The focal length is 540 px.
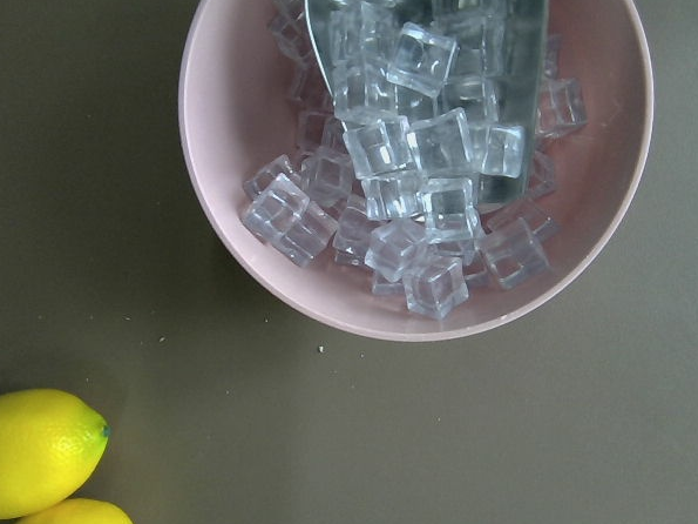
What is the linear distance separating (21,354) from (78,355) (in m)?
0.036

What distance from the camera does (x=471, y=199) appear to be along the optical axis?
243mm

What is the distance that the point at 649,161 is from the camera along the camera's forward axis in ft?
1.071

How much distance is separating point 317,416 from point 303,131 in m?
0.175

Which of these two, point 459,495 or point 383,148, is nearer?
point 383,148

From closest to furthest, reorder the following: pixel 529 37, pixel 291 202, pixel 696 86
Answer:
pixel 529 37, pixel 291 202, pixel 696 86

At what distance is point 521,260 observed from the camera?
0.254 m

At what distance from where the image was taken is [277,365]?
0.340 meters

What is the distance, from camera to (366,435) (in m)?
0.342

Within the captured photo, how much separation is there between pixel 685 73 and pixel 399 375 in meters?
0.250

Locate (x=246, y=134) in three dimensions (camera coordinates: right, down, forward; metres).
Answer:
(-0.054, -0.067, 0.285)

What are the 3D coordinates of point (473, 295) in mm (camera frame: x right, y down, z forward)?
(60, 16, 264)

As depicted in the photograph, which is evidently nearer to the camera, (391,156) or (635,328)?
(391,156)

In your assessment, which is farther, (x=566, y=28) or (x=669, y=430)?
(x=669, y=430)

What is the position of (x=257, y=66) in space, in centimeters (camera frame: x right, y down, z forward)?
(-4.8, -10.2, 28.1)

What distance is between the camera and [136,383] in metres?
0.342

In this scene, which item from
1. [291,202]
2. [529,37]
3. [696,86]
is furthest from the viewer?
[696,86]

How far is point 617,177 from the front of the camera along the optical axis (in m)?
0.241

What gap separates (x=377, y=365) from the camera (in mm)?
339

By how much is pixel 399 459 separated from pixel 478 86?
0.228m

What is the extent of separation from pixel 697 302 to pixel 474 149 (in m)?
0.198

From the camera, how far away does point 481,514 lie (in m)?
0.345

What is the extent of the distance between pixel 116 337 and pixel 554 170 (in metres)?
0.277
